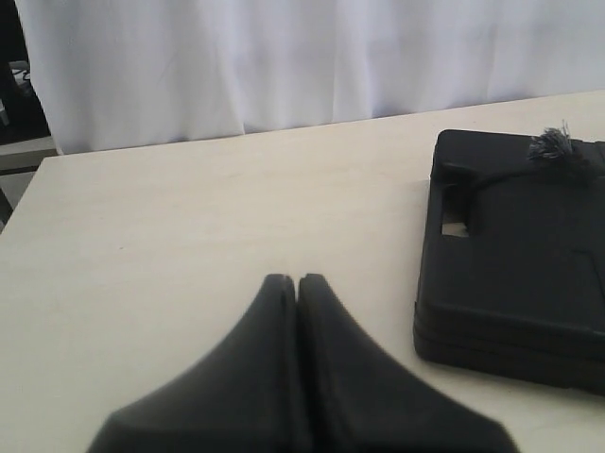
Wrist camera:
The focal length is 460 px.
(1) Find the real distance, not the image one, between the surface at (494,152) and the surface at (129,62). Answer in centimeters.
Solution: 44.6cm
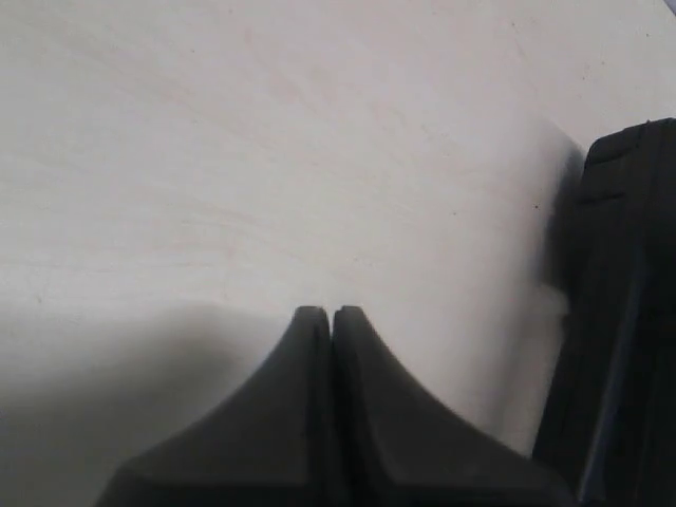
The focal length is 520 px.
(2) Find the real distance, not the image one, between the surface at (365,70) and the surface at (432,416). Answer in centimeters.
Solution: 15.3cm
